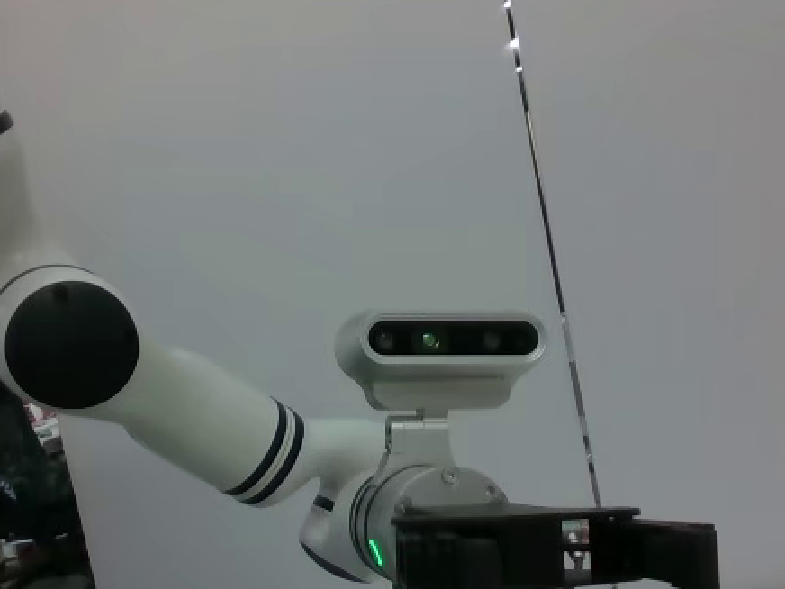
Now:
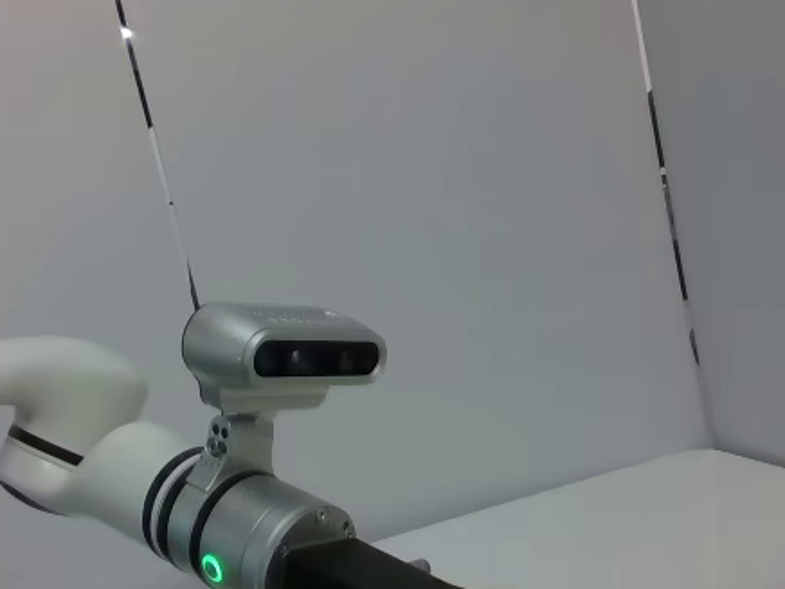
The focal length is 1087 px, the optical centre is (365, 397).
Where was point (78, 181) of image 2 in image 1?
[464, 226]
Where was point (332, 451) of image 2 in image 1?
[703, 508]
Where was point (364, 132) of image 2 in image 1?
[764, 174]
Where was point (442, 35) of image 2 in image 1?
out of view
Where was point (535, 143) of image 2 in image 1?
out of view
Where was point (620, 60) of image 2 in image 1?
out of view
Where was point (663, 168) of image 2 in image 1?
out of view
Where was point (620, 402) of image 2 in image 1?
out of view
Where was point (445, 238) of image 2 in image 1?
out of view
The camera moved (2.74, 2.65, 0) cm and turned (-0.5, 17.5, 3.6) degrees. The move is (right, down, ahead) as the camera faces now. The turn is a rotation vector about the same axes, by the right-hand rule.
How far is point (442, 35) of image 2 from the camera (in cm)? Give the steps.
In image 1: out of view, so can't triangulate
Depth by eye ≈ 85.4 cm
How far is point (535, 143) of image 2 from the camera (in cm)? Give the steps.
In image 1: out of view, so can't triangulate
Depth by eye ≈ 88.4 cm
